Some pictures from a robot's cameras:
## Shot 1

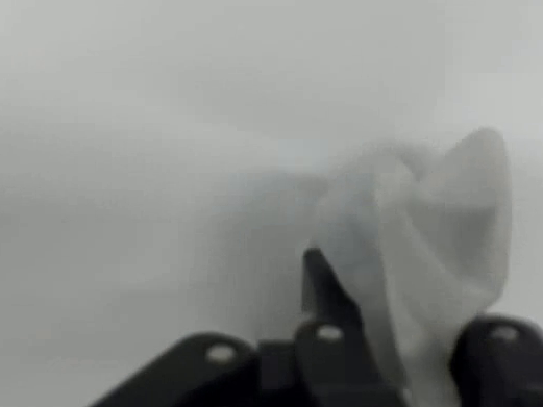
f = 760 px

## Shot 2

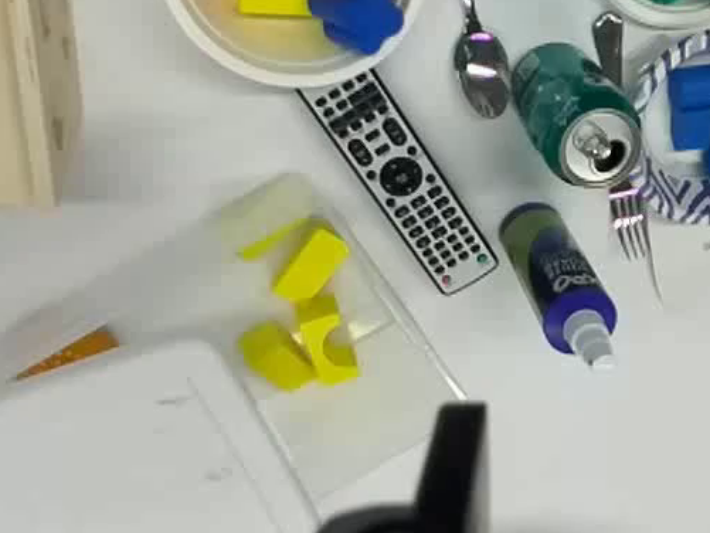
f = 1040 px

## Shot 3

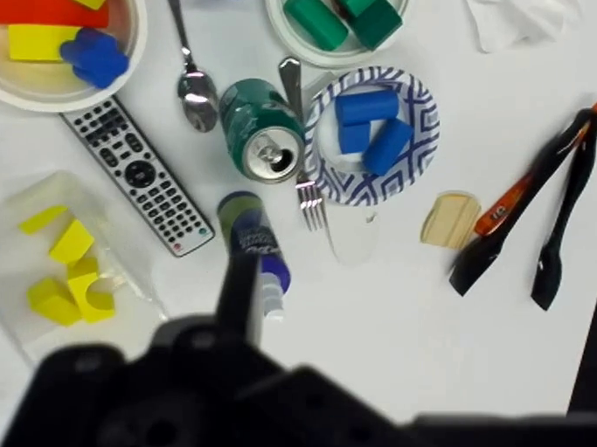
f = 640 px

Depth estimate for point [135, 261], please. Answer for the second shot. Point [135, 261] sits about 77.0 cm away.
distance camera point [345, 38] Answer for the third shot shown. It's 61.5 cm away.
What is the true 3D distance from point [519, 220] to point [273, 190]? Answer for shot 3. 32.0 cm
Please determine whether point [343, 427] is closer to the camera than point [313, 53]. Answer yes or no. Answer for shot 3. yes
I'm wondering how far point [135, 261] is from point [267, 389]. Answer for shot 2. I get 14.0 cm.
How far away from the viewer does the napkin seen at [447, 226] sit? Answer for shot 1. About 15.3 cm.
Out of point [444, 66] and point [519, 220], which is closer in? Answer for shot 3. Point [444, 66] is closer to the camera.
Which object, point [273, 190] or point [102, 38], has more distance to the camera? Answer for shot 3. Point [273, 190] is more distant.
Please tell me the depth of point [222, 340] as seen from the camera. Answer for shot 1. That's 12.2 cm.
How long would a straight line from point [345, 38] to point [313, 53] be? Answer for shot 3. Best guess: 3.6 cm.
